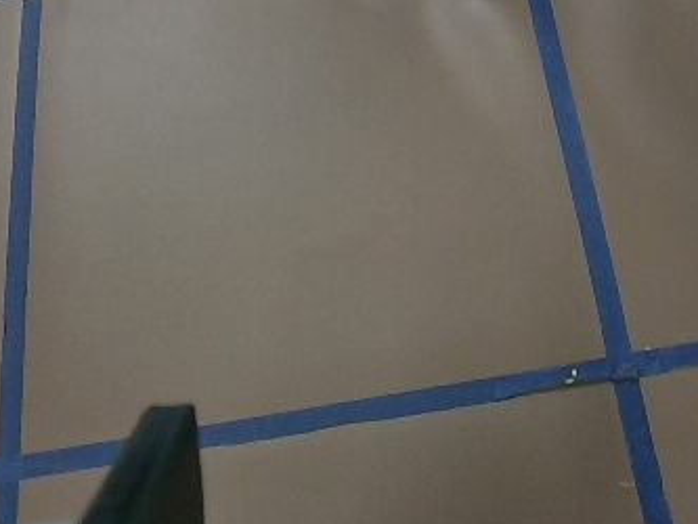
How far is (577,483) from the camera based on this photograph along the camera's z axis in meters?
0.36

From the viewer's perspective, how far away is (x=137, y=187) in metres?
0.45

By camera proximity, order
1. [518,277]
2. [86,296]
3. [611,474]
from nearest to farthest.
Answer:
1. [611,474]
2. [518,277]
3. [86,296]

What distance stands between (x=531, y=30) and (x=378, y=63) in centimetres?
7.3

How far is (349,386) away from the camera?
1.291ft

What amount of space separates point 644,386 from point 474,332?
0.226 feet

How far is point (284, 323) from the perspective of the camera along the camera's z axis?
16.09 inches

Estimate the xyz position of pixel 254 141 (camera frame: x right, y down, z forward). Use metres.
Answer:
(-0.043, -0.055, 0.446)

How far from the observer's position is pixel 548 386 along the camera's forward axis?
37.9 centimetres

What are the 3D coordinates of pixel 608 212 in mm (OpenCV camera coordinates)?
(108, -20, 403)

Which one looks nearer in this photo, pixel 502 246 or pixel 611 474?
pixel 611 474

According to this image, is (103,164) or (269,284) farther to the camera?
(103,164)

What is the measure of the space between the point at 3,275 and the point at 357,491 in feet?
0.60

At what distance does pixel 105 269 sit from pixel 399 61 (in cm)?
16.0

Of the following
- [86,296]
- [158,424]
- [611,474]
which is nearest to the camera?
[158,424]

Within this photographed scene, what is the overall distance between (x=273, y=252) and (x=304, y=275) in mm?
18

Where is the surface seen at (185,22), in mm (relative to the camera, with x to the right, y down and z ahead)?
(-79, -117, 478)

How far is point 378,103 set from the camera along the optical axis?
0.44m

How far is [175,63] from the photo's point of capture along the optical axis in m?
0.47

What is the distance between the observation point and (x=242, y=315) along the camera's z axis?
413 millimetres

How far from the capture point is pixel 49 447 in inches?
15.95

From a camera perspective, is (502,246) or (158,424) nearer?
(158,424)

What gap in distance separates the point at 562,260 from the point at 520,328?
3.4 centimetres
